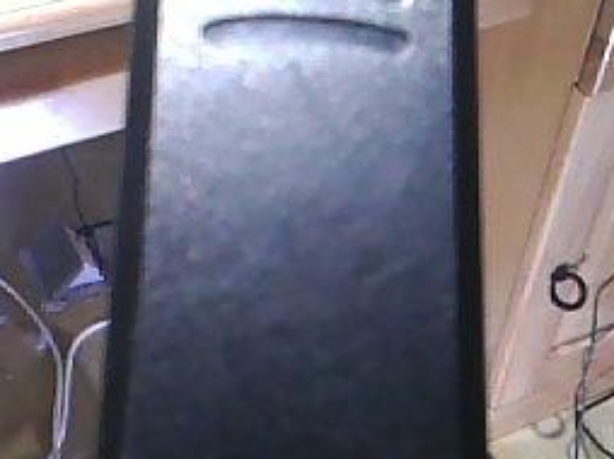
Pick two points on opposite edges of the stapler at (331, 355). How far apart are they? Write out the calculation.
Physical size ≈ 3.1 cm
Opposite edges: (109, 355), (482, 355)
Size in pixels = 482 - 109 = 373 px
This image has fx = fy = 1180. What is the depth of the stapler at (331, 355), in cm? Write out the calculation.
Depth = focal length * physical size / size in pixels = 1180 * 3.1 / 373 = 9.8 cm
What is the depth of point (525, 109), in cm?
106.4
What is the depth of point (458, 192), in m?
0.103
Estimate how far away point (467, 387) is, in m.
0.097
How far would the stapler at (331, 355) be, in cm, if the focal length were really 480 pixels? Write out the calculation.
Depth = focal length * physical size / size in pixels = 480 * 3.1 / 373 = 4.0 cm
